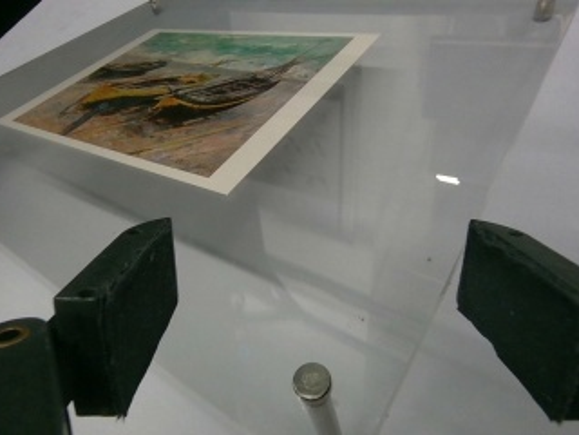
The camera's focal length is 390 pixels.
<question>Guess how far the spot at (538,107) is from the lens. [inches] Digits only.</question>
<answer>6.7</answer>
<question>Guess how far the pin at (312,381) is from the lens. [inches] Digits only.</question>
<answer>2.7</answer>
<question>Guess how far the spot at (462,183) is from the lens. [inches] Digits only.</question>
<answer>6.4</answer>
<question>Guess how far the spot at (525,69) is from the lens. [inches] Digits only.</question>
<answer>7.2</answer>
